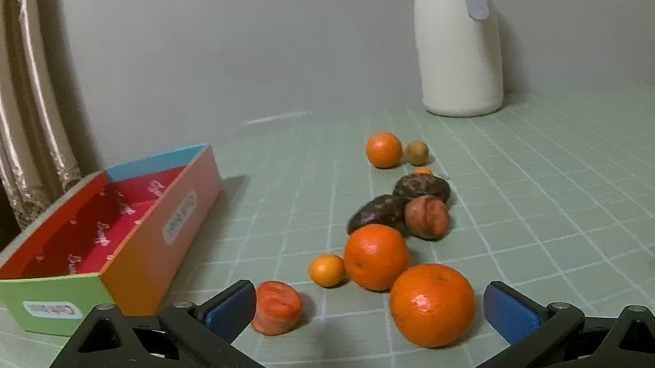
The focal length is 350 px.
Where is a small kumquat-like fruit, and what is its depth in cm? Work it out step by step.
Position in the image: (327, 270)
Opposite edges: (322, 255), (332, 287)
Span in pixels = √((332 - 322)² + (287 - 255)²) = 34 px
Actual span ≈ 2.2 cm
Depth = focal length · actual span / span in pixels = 350 · 2.2 / 34 = 22.6 cm
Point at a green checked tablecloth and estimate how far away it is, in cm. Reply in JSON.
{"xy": [583, 175], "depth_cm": 30.4}
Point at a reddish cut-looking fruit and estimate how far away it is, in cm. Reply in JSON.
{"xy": [277, 307], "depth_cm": 18.8}
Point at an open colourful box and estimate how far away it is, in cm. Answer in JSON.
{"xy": [183, 213], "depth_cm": 28.5}
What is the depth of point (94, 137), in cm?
62.6
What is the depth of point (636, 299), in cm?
15.9
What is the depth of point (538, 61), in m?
0.59
